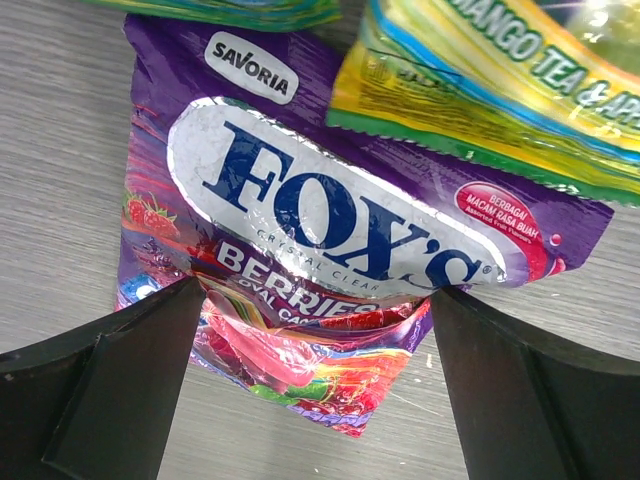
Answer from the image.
What's the depth of the surface at (x=123, y=84) in this frame (centimetres)? Return JSON. -> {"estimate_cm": 11.6}
Can you tell if the surface at (x=304, y=159) is more than 20 cm away from the camera? Return JSON. -> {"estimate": false}
Is the surface at (x=229, y=21) out past 20 cm from the camera? Return JSON. -> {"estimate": false}
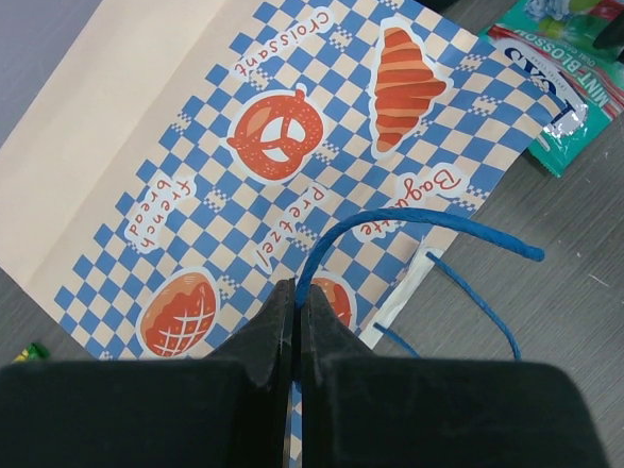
What's the depth of the surface at (x=453, y=14) in this frame (centimetres)? Return JSON. -> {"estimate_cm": 38.7}
Can you tell if the surface at (x=327, y=94) is more than 30 cm away from the camera? Return JSON. -> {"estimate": false}
Is the surface at (x=583, y=377) out past 20 cm from the camera? Return JSON. -> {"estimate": true}
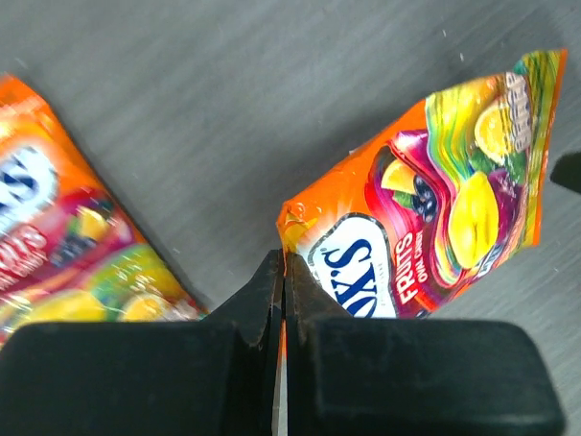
What's the depth of the surface at (x=317, y=139) in this frame (centimetres)? Return JSON. -> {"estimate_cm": 22.5}
Can you tell if the surface at (x=1, y=255) is more than 8 cm away from the camera? Return JSON. -> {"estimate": true}
Is the surface at (x=108, y=254) out past 10 cm from the camera? Return JSON. -> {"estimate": true}
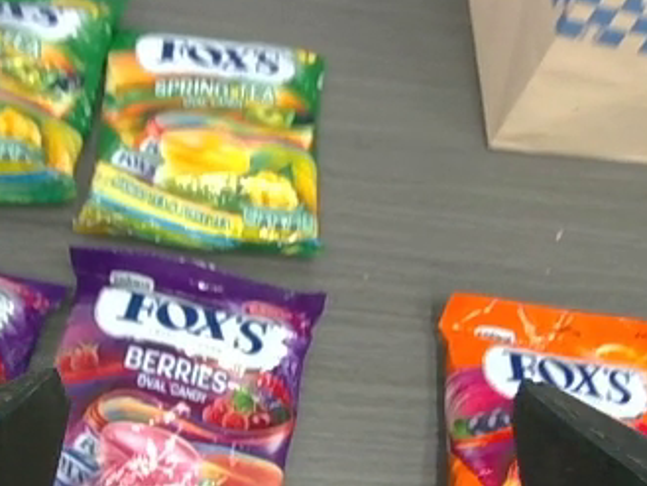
What's the depth of the surface at (x=150, y=162) in this frame (centimetres)? Return JSON. -> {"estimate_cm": 43.6}
Can you tell if the surface at (x=520, y=107) is more than 26 cm away from the camera? Return JSON. -> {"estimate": true}
Is the surface at (x=18, y=189) out past 100 cm from the camera? Return JSON. -> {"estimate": false}
